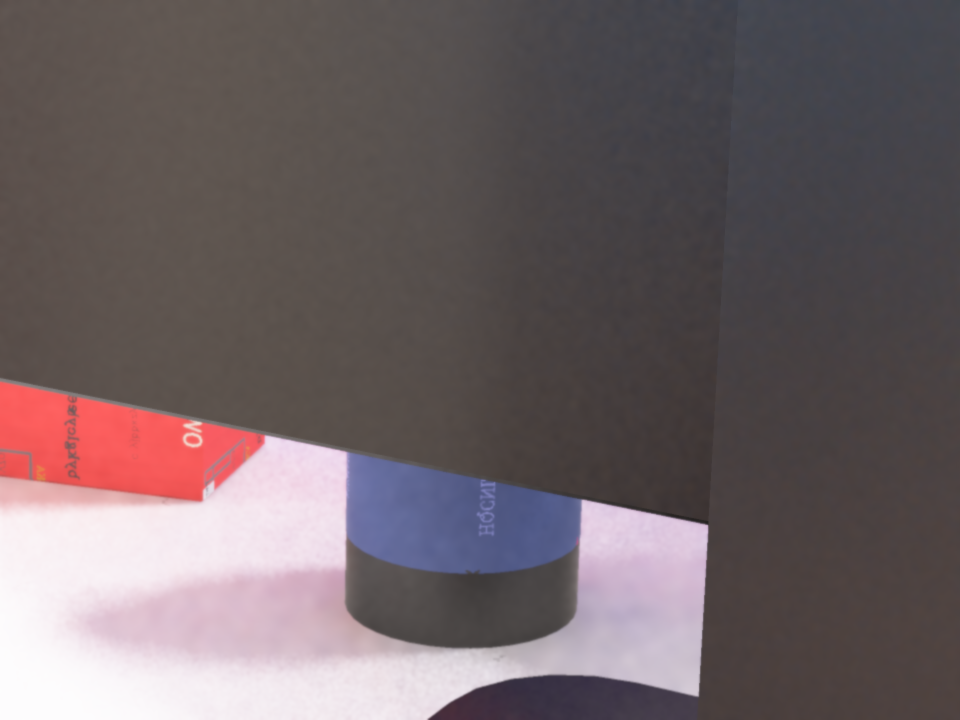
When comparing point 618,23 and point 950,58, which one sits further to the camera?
point 618,23

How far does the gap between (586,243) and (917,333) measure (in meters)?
0.060

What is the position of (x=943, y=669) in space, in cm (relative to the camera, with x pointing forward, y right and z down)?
(33.9, 5.5, 3.6)

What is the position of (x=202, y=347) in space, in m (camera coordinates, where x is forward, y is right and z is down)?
(0.409, -0.039, -0.002)

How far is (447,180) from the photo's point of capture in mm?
383

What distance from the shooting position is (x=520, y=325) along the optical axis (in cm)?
38.4

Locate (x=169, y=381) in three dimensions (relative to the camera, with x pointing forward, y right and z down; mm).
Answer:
(413, -45, 3)

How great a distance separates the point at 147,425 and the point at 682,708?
16.4cm

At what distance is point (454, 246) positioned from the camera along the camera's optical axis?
385 mm

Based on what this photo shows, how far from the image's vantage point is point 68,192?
0.413 metres

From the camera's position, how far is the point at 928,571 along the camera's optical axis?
1.103 feet

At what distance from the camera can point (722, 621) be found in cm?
35.1

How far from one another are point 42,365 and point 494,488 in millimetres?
124

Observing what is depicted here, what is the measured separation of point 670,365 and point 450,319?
3.2 centimetres

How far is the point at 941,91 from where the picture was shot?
1.052 ft

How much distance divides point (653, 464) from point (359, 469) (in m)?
0.162

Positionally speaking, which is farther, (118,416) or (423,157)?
(118,416)

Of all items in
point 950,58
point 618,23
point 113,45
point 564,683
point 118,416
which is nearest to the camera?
point 950,58

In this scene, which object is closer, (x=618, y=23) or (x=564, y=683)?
(x=618, y=23)

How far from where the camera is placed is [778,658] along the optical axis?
0.348 metres

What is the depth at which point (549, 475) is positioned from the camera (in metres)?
0.388

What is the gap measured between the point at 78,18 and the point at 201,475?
21.0 cm

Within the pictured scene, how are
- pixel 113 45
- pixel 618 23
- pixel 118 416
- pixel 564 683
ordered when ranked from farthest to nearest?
pixel 118 416
pixel 564 683
pixel 113 45
pixel 618 23
